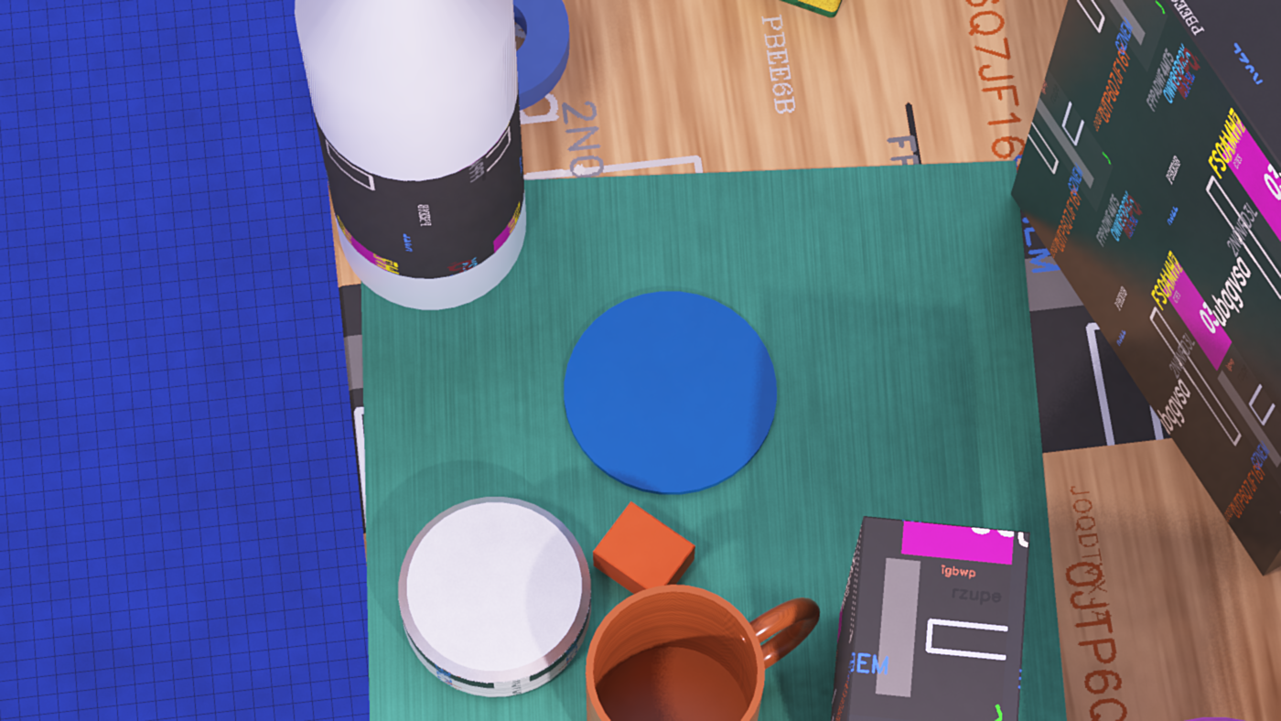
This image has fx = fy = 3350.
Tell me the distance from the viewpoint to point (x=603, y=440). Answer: Approximately 5.0 ft.
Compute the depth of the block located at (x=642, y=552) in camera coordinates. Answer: It's 4.9 ft away.
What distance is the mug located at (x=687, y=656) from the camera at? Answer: About 4.9 ft.
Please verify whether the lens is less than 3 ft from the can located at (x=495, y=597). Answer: nope
